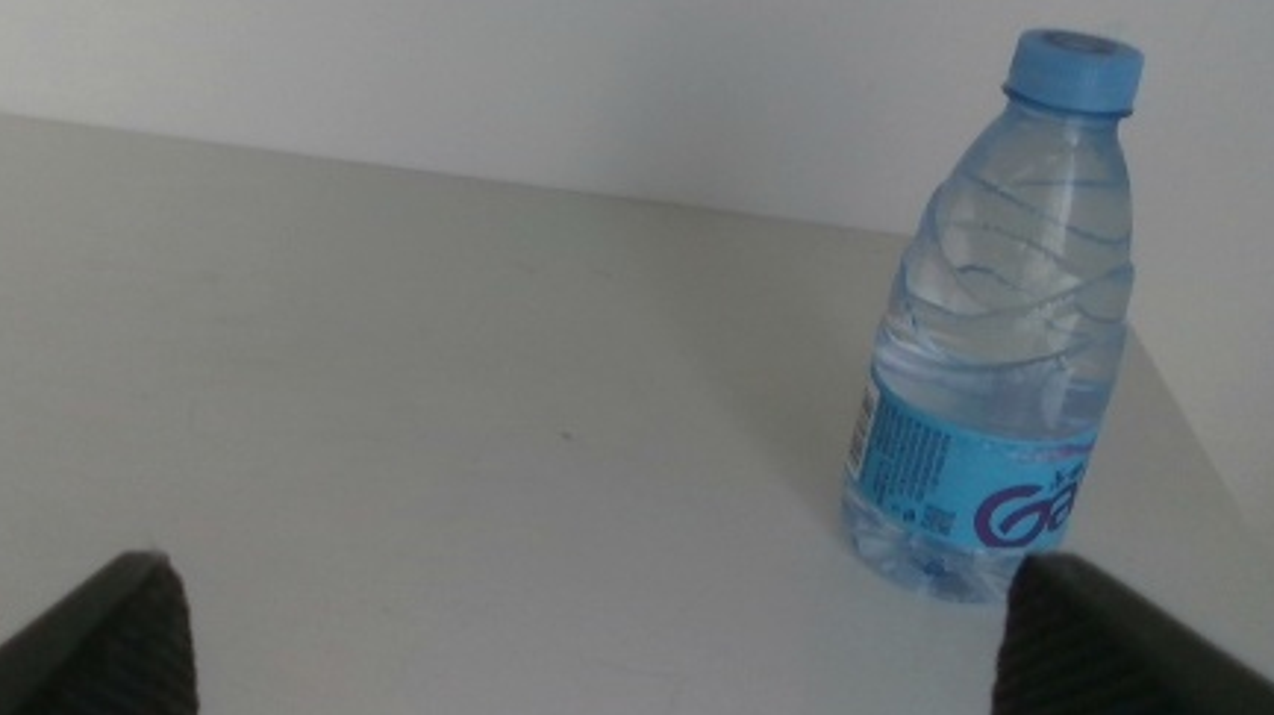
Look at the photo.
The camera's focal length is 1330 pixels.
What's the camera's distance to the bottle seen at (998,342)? 35.0 cm.
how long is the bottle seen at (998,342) 16.0 cm.
